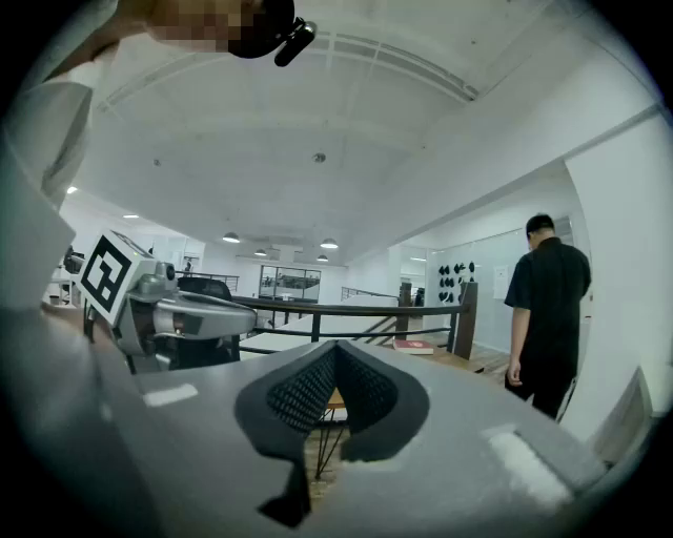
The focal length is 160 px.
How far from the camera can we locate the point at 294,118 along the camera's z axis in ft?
6.287

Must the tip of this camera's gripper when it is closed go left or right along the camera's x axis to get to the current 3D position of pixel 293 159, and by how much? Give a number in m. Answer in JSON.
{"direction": "left", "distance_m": 0.848}

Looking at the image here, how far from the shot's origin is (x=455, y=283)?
364.1 cm

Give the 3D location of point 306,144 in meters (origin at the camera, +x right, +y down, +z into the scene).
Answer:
(-0.548, -2.136, 2.433)

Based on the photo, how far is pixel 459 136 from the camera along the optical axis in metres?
1.422

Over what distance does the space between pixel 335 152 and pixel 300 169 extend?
0.865 metres

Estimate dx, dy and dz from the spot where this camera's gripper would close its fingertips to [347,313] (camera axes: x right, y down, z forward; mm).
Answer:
(89, 343, 1097)

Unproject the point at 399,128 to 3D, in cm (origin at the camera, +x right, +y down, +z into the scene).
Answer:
(101.7, -220.7, 203.6)

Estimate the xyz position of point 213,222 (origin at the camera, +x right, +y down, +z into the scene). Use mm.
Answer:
(-4113, -1369, 4437)

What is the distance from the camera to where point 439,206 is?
1.942 metres

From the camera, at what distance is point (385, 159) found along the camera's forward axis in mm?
2724

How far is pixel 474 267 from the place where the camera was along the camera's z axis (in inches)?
122.75

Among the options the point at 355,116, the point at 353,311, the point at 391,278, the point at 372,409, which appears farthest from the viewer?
the point at 391,278

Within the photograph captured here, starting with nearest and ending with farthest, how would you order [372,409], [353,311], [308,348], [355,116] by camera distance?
[372,409] → [308,348] → [353,311] → [355,116]

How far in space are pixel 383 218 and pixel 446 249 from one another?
87.01 inches

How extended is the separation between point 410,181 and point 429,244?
7.913ft

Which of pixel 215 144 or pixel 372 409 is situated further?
pixel 215 144

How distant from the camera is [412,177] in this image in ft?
8.397

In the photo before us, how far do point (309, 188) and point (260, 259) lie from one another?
351.0 cm

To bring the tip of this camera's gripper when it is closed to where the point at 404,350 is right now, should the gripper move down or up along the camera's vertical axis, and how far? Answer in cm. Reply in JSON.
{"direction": "down", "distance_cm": 55.3}

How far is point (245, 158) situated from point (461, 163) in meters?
3.681

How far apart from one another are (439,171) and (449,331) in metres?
2.152

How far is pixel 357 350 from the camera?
0.091 meters

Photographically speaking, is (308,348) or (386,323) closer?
(308,348)

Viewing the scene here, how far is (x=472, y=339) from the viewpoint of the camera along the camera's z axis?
137.4cm

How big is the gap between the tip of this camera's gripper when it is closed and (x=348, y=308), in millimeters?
1149

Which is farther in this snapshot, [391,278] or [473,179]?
[391,278]
